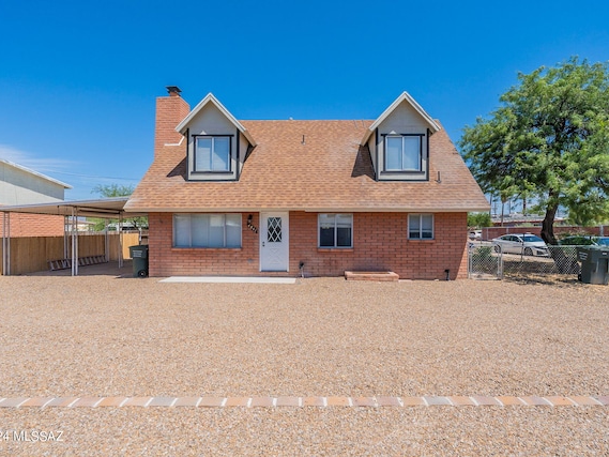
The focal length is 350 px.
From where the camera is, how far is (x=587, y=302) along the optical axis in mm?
9063

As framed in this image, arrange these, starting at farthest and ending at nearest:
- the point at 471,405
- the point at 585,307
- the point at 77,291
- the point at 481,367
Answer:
the point at 77,291
the point at 585,307
the point at 481,367
the point at 471,405

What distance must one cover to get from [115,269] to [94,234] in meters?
5.30

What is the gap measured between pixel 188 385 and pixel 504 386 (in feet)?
12.5

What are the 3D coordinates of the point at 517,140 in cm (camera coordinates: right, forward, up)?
(866, 1398, 357)

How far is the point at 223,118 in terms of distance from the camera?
44.3 ft

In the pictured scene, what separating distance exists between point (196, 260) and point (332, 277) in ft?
16.6

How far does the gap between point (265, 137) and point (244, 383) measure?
43.2 ft

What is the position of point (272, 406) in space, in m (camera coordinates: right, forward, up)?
(-0.34, 3.76, -1.91)

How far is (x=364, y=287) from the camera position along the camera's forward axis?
10.9 metres

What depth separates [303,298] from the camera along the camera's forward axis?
9.41 m

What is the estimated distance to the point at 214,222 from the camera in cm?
1310

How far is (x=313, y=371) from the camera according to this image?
4620mm

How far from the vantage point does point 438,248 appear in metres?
12.6

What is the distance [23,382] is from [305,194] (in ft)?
31.6

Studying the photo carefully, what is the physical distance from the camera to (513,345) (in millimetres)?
5652

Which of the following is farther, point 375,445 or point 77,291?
point 77,291

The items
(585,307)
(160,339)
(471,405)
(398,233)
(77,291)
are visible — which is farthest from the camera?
(398,233)

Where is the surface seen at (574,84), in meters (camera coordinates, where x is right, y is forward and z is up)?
(10.60, 13.46, 5.68)

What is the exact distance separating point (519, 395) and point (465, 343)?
181cm

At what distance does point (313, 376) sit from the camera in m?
4.49

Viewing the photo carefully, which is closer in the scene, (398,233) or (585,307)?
(585,307)

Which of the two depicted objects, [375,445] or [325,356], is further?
[325,356]
